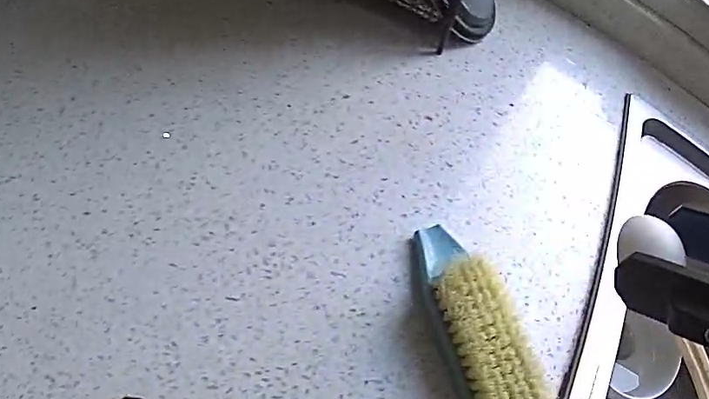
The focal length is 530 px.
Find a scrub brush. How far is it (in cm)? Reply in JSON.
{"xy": [498, 376], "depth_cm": 22.5}
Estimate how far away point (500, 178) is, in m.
0.306
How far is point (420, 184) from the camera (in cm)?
29.4
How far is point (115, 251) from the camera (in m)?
0.245
